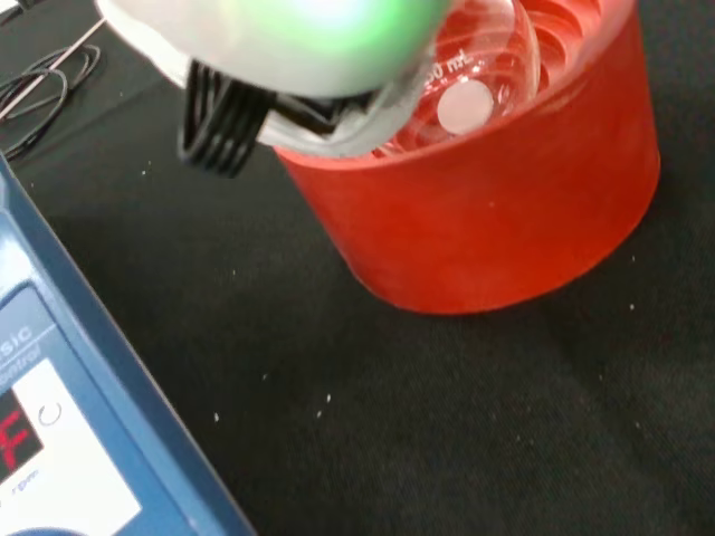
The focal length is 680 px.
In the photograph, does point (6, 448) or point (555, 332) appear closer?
point (6, 448)

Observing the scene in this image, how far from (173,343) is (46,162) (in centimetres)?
19.0

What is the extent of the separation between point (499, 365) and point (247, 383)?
2.73 inches

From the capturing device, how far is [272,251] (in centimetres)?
22.2

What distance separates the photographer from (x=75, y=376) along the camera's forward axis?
13.2cm

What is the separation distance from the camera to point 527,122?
13.5 cm

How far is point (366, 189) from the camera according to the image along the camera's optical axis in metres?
0.148

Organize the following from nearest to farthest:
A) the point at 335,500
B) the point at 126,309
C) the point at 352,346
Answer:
the point at 335,500, the point at 352,346, the point at 126,309

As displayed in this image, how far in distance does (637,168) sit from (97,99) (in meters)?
0.315

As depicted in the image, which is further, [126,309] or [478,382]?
[126,309]

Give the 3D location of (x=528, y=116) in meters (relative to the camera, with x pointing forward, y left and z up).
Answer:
(0.134, -0.033, 0.030)

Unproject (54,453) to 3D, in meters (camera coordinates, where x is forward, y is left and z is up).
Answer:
(0.124, 0.055, -0.033)

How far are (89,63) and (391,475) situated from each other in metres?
0.377

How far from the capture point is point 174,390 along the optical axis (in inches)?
7.67

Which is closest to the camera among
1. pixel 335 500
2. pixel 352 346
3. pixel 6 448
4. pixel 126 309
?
pixel 6 448

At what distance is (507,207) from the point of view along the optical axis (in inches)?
5.76

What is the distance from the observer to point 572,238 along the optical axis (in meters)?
0.156

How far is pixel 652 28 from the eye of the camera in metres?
0.221

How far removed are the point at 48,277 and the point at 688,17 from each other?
201 millimetres

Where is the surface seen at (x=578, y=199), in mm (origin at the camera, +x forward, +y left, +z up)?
(151, -48, 15)

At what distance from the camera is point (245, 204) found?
0.248 metres

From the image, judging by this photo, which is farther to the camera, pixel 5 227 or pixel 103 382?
pixel 5 227

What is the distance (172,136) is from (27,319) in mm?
184
